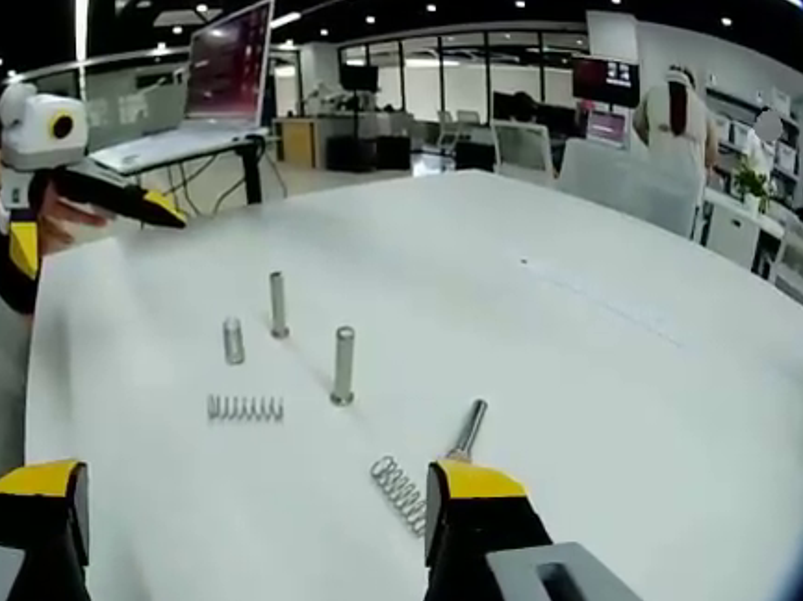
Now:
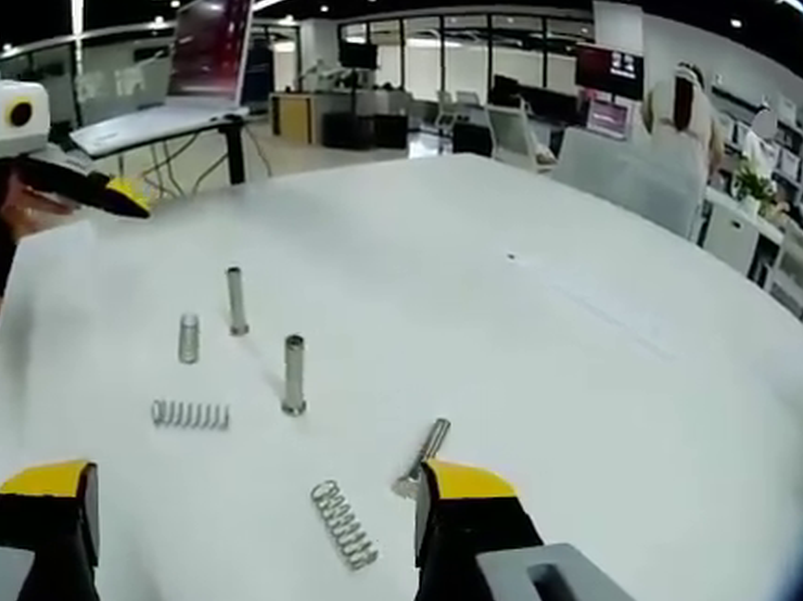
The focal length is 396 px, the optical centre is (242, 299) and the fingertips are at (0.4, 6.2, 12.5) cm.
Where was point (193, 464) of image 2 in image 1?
[247, 453]
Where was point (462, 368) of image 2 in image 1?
[490, 358]
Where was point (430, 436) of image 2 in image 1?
[472, 415]
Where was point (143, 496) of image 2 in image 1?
[195, 484]
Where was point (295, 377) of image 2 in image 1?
[345, 368]
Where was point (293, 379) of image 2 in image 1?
[343, 370]
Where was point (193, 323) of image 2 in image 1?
[236, 327]
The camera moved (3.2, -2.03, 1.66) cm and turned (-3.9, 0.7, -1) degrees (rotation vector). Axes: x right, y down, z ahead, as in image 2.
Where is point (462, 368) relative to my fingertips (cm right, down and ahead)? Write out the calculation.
Match in image 1: (490, 358)
Lens distortion: significant, but it mostly cancels in the depth
Without the rotation = (490, 358) rotated by (3.9, -0.7, 1) degrees = (481, 335)
Disparity in y = 335 − 368 = -33 px
Pixels from centre = 335 − 299 = 36 px
Depth = (focal length × move down − pixels from centre × move ahead) / disparity = (396 × (-2.03) − 36 × 1.66) / (-33) = (-803.88 − 59.76) / (-33) = -863.64 / (-33) = 26.2 cm
Right of the camera ≈ 16.6 cm
Down from the camera ≈ 5.2 cm
Offset = (right, down, depth) − fingertips = (16.6, 5.2, 26.2) − (0.4, 6.2, 12.5) = (16.2, -1.0, 13.7) cm
If I closed now, would that point be between the fingertips? no
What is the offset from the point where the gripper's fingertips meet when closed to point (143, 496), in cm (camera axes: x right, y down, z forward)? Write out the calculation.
Match in image 1: (195, 484)
Lens distortion: too large to triangulate
Estimated depth ≈ 20.4 cm
Right of the camera ≈ -5.7 cm
Down from the camera ≈ 11.4 cm
Offset = (right, down, depth) − fingertips = (-5.7, 11.4, 20.4) − (0.4, 6.2, 12.5) = (-6.1, 5.2, 7.9) cm
If I closed now, would that point be between the fingertips? no
